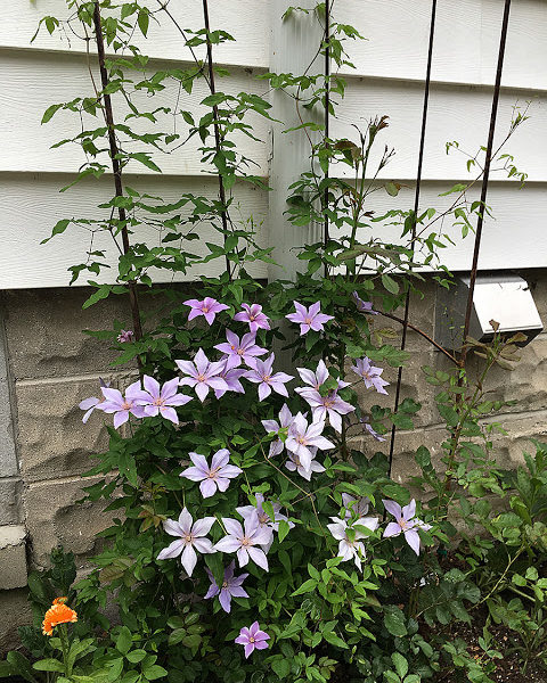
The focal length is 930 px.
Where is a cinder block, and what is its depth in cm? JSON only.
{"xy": [58, 429], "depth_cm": 201.5}
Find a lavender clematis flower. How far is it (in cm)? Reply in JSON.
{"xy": [187, 540], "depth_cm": 163.6}
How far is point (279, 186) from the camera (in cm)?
201.8
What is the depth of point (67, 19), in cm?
180.2
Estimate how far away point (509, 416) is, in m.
2.481
